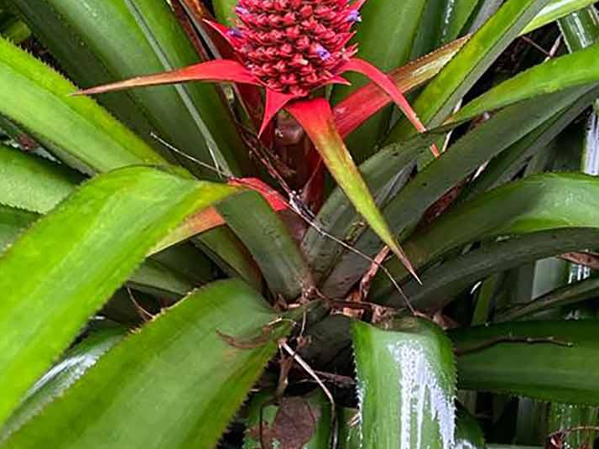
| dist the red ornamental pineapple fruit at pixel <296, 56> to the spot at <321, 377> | 19.0cm |
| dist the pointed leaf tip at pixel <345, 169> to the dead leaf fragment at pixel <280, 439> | 18.4cm |
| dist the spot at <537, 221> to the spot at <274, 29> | 15.2cm |
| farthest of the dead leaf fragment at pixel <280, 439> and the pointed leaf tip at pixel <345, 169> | The dead leaf fragment |
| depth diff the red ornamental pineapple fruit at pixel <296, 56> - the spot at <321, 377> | -9.9cm |
